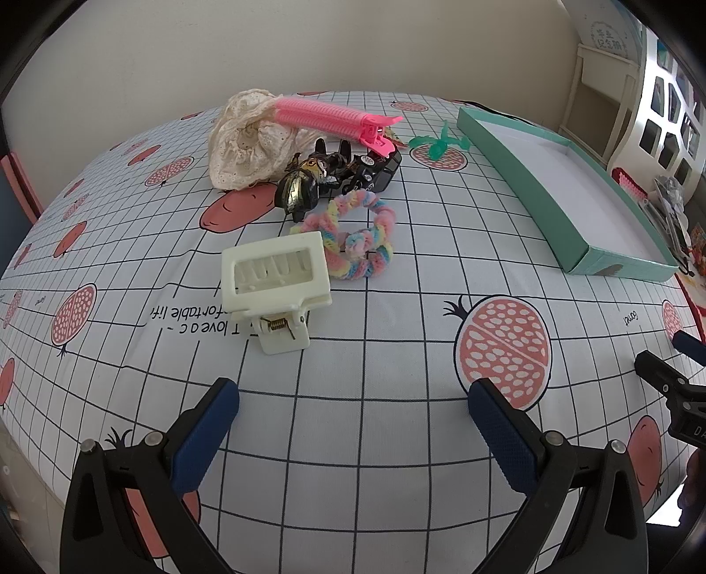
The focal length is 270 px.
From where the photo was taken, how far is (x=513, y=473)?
62 millimetres

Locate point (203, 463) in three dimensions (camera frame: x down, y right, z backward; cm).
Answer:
(5.3, -5.0, -6.9)

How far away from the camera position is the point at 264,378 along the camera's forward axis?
0.386 ft

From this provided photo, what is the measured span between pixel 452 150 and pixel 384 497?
318 millimetres

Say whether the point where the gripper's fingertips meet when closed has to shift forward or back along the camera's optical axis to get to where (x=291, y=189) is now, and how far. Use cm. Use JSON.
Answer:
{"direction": "forward", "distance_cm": 1.9}

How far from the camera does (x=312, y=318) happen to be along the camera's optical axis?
13.6cm

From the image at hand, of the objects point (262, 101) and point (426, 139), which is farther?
point (426, 139)

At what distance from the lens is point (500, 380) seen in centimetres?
11.5

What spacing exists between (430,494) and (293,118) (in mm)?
258

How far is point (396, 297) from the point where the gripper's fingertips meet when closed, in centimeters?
4.7

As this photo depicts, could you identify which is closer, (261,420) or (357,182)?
(261,420)

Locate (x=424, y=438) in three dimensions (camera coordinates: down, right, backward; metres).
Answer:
(0.057, 0.031, -0.102)

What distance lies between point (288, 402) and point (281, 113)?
21.3cm

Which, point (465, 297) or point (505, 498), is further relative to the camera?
point (465, 297)

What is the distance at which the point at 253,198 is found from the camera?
0.653 feet

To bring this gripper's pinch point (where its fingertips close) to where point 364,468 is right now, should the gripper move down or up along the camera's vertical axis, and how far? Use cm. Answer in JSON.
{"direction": "down", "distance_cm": 3.2}

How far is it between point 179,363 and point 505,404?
151mm

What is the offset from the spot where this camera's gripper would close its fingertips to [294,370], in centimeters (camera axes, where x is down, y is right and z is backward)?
(-0.4, -2.6, 1.0)

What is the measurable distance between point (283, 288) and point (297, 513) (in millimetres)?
97

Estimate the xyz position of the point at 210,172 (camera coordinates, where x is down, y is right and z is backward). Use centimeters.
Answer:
(-11.1, -12.0, -18.8)

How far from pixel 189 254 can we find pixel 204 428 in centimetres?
13.5

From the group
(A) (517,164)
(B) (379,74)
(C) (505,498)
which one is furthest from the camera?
(B) (379,74)

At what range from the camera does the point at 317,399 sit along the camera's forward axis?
0.370 feet

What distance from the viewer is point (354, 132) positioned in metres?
0.17

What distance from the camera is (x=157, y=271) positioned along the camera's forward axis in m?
0.16

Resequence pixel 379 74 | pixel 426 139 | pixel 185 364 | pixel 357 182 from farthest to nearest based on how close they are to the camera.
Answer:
pixel 379 74 → pixel 426 139 → pixel 357 182 → pixel 185 364

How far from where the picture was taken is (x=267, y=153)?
0.19 m
